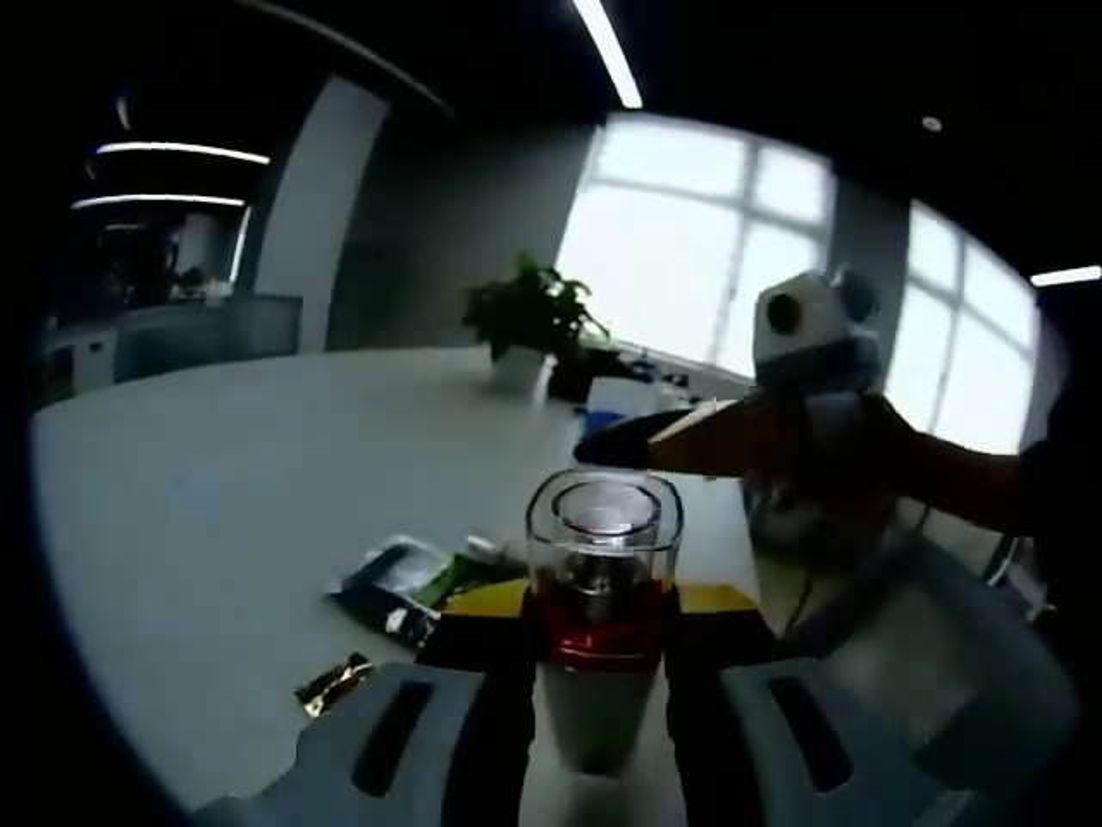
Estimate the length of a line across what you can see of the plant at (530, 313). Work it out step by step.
Physical size: about 24.9 cm
Edge pixels: (508, 281), (562, 358)
Size in pixels = sqrt((562 - 508)^2 + (358 - 281)^2) = 94 px
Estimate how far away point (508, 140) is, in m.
2.05
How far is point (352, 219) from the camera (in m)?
2.37
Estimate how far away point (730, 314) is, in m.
2.02
